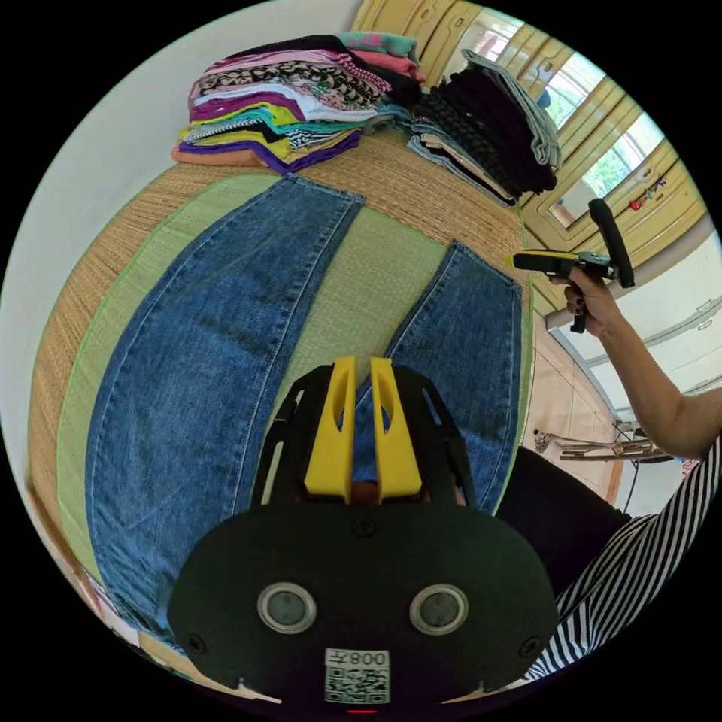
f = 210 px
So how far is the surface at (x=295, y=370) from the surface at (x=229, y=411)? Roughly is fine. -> 11 cm
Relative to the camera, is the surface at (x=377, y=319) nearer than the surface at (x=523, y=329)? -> Yes.
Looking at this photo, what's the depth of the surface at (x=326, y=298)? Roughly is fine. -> That's 31 cm.
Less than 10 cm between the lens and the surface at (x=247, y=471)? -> No.
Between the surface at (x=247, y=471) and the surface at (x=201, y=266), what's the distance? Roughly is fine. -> I get 34 cm.
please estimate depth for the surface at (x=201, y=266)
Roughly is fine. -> Close to 27 cm.
